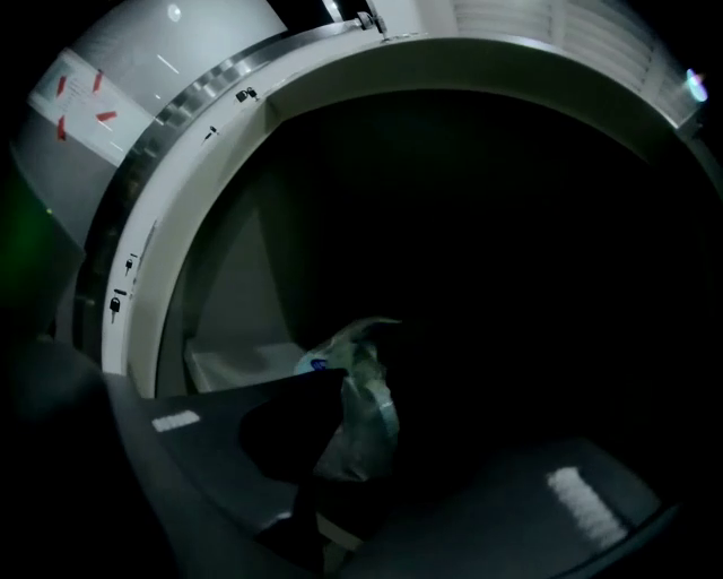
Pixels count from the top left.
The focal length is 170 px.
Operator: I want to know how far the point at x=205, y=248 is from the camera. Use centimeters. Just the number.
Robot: 10.3
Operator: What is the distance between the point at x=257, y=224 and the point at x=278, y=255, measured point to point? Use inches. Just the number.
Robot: 1.4
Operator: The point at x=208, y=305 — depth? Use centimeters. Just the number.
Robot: 11.5
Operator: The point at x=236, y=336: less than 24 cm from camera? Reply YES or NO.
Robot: YES
